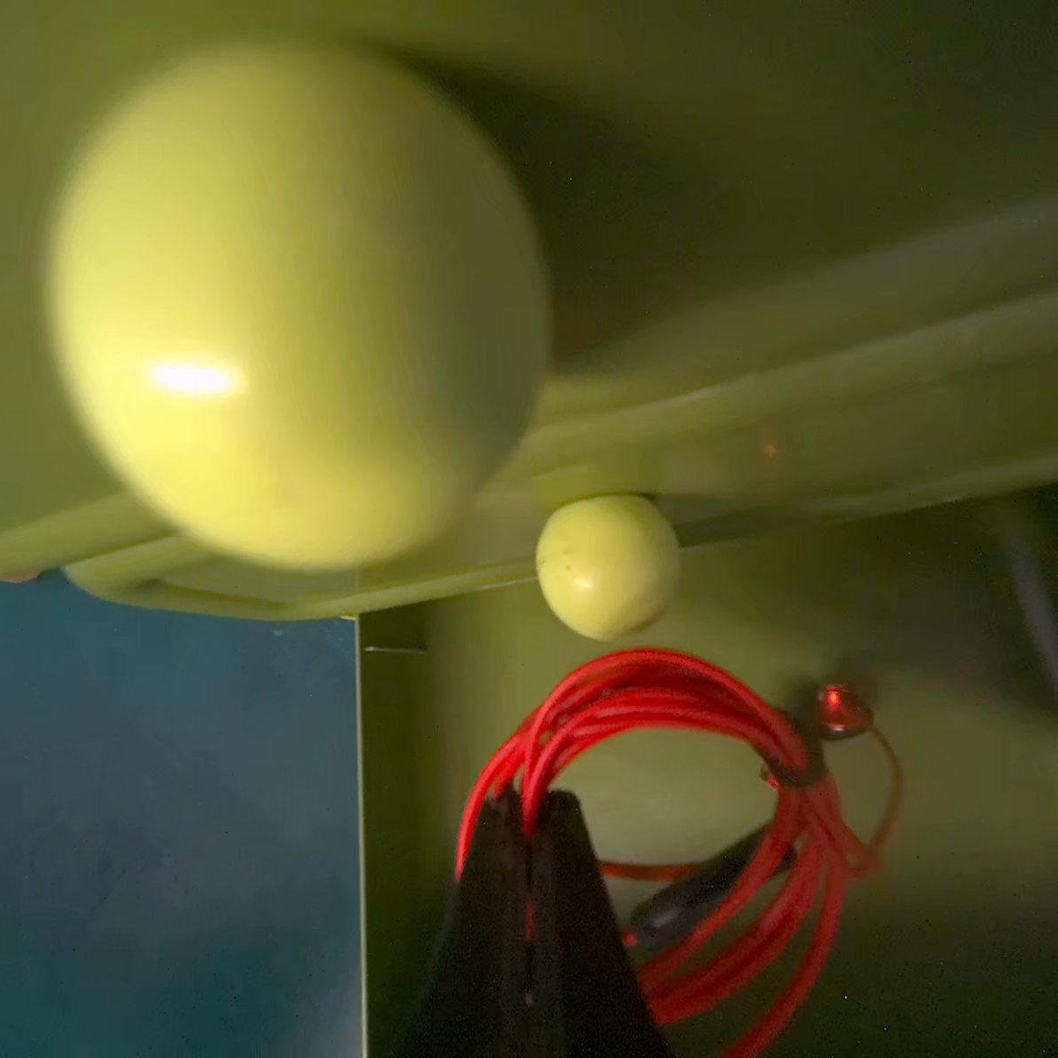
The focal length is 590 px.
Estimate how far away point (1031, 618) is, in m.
0.160
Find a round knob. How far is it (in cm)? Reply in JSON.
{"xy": [606, 563], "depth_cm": 8.9}
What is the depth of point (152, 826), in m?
0.267
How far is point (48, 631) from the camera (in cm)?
33.2
